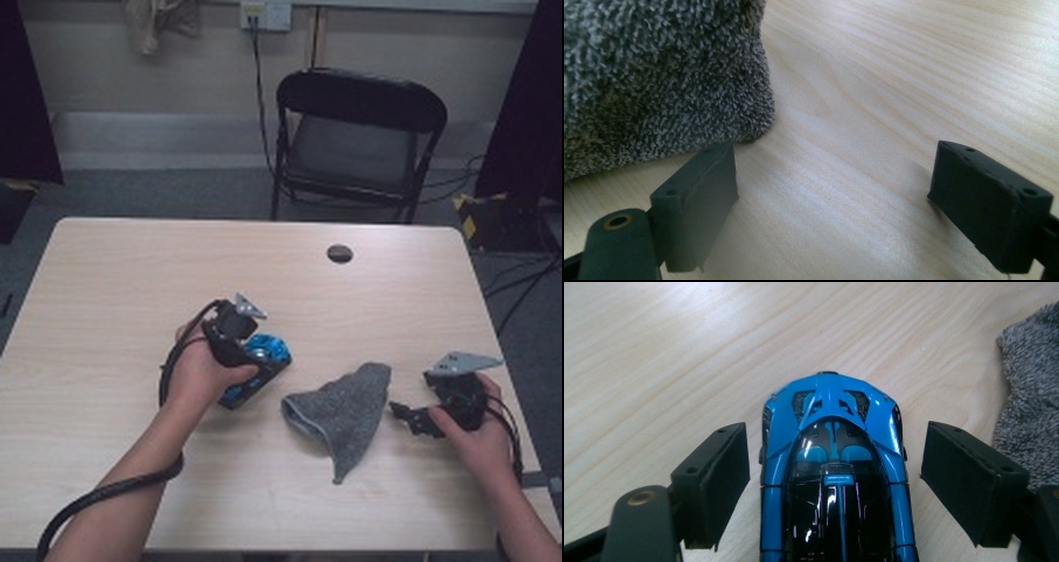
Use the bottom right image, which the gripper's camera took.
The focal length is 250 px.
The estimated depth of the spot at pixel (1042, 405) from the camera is 13.9 centimeters.
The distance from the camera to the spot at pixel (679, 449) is 13.7 centimeters.
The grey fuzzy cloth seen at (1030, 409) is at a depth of 14.1 centimeters.
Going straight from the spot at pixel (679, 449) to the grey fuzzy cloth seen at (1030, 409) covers 19.7 centimeters.
